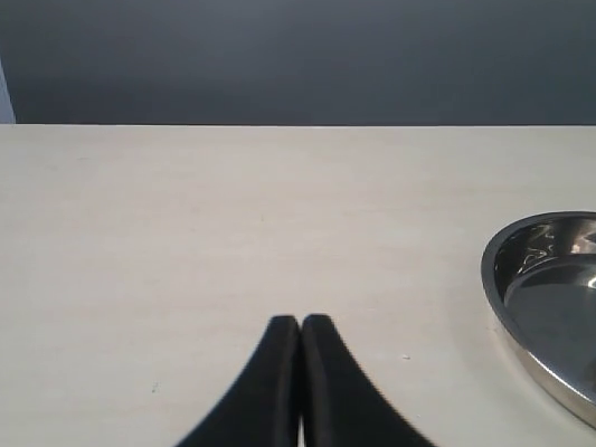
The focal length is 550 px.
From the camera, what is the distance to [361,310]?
41.5 centimetres

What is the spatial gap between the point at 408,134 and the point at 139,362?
0.473 m

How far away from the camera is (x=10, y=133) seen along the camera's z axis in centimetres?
63.5

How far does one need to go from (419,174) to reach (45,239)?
0.384 metres

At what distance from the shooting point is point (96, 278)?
426mm

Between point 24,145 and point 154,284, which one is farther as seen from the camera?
point 24,145

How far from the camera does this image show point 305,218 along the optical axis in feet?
1.706

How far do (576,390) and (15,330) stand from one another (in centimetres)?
35.5

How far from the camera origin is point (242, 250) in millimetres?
470

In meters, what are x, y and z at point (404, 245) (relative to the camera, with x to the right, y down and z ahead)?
(0.095, 0.019, 0.492)

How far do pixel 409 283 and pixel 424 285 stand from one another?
0.012 meters

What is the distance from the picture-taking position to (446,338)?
0.397 metres

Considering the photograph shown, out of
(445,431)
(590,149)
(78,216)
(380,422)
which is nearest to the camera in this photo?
(380,422)

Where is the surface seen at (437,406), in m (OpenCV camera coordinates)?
(0.086, 0.113, 0.345)

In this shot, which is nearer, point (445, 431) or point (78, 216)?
point (445, 431)

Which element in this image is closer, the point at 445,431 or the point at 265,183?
the point at 445,431

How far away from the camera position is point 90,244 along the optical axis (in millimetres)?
465

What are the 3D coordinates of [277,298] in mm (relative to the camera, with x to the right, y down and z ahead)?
(-15, 57, 420)

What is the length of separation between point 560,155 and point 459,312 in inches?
14.07

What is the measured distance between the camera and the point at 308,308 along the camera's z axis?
0.412 meters

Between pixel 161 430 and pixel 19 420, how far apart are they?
0.265 ft

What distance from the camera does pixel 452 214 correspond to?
543mm

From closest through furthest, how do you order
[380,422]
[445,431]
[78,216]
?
[380,422] < [445,431] < [78,216]
